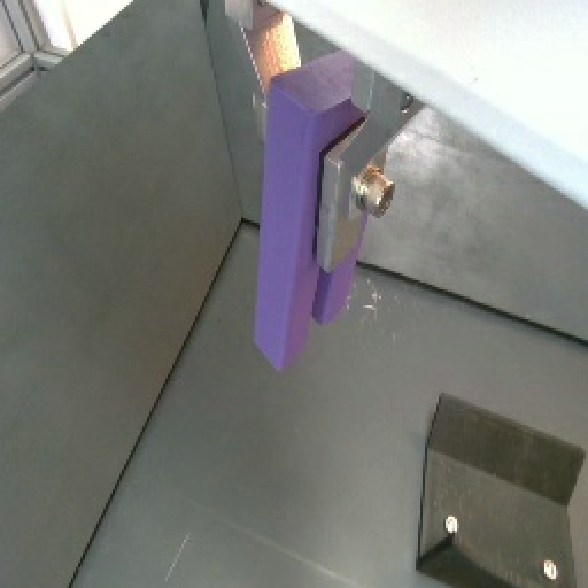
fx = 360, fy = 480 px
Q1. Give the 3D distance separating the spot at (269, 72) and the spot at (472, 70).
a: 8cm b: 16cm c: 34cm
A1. a

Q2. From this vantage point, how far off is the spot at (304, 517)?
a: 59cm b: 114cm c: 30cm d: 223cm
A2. c

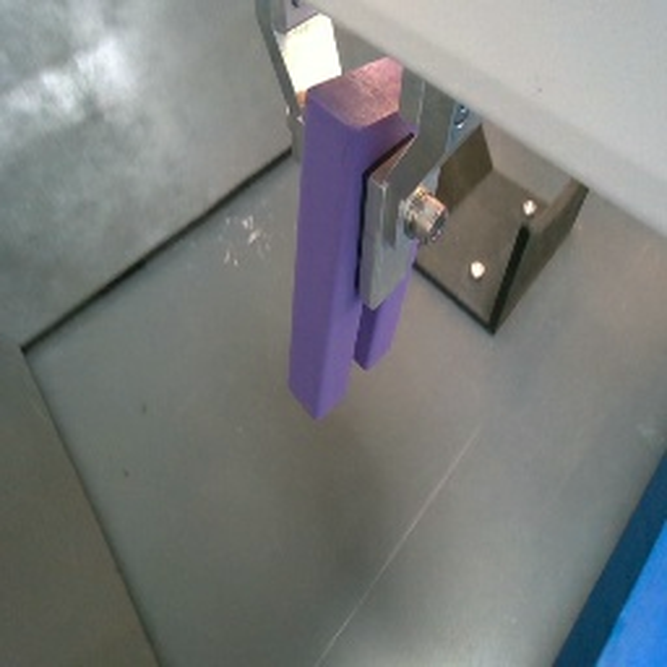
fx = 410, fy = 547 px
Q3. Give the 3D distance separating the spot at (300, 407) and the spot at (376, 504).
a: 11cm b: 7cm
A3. b

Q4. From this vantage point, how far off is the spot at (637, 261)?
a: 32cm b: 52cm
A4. a

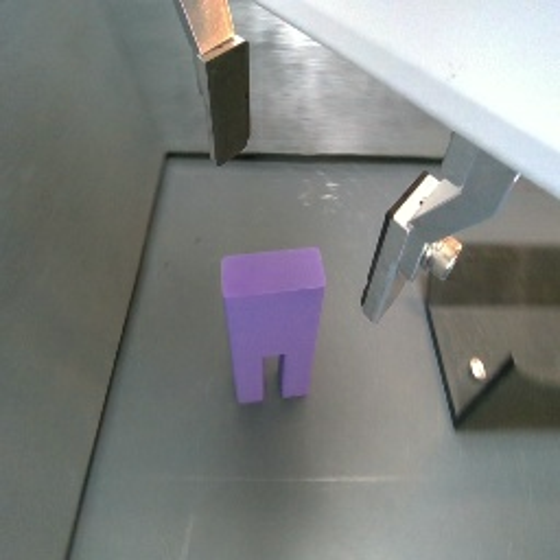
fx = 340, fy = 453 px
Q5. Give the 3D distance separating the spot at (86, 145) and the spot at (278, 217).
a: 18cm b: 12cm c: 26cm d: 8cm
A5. a

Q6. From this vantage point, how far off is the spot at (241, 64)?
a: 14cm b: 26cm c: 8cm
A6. a

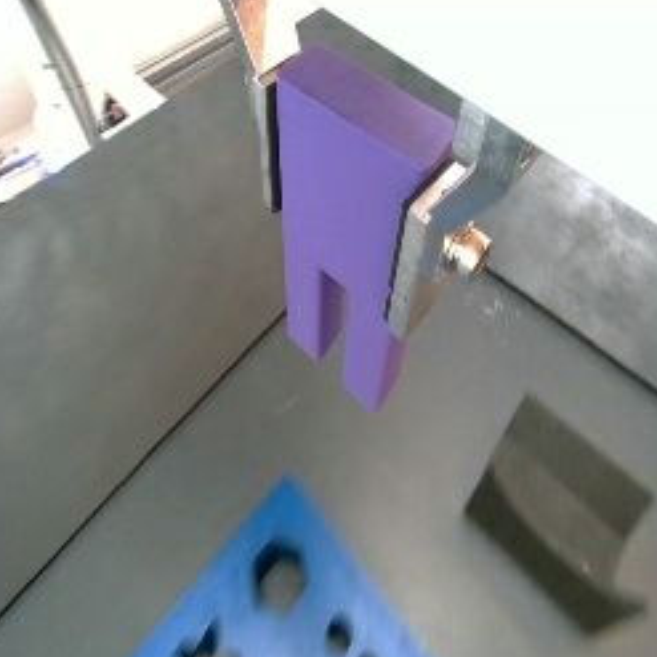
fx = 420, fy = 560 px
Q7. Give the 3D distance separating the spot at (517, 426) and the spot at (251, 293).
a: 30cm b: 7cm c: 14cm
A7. a

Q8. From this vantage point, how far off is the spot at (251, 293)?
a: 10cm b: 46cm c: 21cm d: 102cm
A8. b

